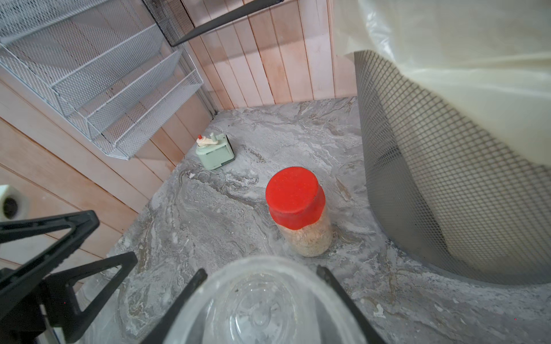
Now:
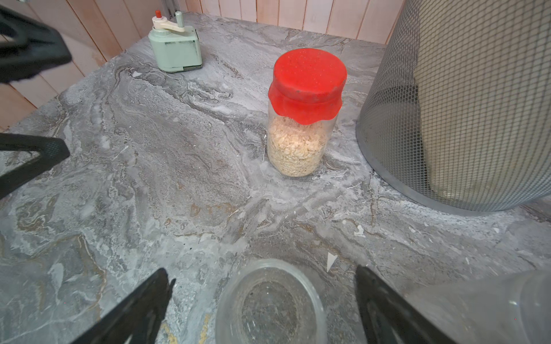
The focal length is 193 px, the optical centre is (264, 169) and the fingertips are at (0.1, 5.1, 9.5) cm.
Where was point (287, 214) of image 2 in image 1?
[308, 295]
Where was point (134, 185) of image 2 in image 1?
[193, 273]
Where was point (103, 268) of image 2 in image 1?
out of view
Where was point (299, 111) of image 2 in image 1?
[288, 223]
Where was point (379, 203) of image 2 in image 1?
[398, 277]
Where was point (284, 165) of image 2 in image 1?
[298, 250]
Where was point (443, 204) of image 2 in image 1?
[473, 277]
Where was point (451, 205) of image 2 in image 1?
[482, 279]
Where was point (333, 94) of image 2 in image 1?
[310, 206]
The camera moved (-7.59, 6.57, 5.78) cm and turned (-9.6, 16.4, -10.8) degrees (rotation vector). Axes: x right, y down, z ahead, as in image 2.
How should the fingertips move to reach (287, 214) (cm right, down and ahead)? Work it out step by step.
Same point in image 1: (308, 295)
Lens distortion: small
Corrected for the turn = (308, 295) rotated by (9.6, -16.4, 10.8) degrees = (232, 253)
Shift in x = 232 − 287 = -55 px
Pixels from centre = 232 − 264 = -32 px
Depth = (focal length × move right − pixels from centre × move ahead) / shift = (193 × (-7.59) − (-32) × 5.78) / (-55) = (-1464.87 − (-184.96)) / (-55) = -1279.91 / (-55) = 23.3 cm
Right of the camera ≈ 2.7 cm
Down from the camera ≈ 5.1 cm
From the fingertips = (right, down, depth) − fingertips = (2.7, 5.1, 23.3) − (0.1, 5.1, 9.5) = (2.6, 0.0, 13.8) cm
Between the fingers? no
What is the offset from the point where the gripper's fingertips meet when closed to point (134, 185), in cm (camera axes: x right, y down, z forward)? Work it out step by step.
Same point in image 1: (193, 273)
Lens distortion: small, but non-square pixels can throw off triangulation
Depth ≈ 26.6 cm
Right of the camera = (x − centre x) × depth / focal length = (134 − 264) × 26.6 / 193 = -17.9 cm
Down from the camera = (y − centre y) × depth / focal length = (185 − 169) × 26.6 / 193 = 2.2 cm
From the fingertips = (right, down, depth) − fingertips = (-17.9, 2.2, 26.6) − (0.1, 5.1, 9.5) = (-18.0, -2.9, 17.1) cm
Between the fingers? no
